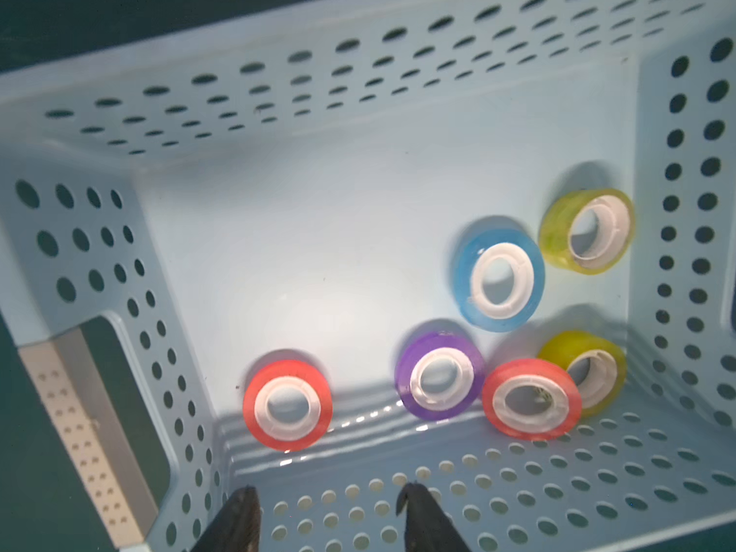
> depth of the point at (564,369)
A) 123 mm
B) 207 mm
B
> Let me know the depth of the point at (685,370).
A) 320 mm
B) 195 mm
B
> What is the distance between the point at (685,370) and the point at (164,151), measured point to point?
A) 146 mm
B) 74 mm
C) 290 mm
D) 574 mm
C
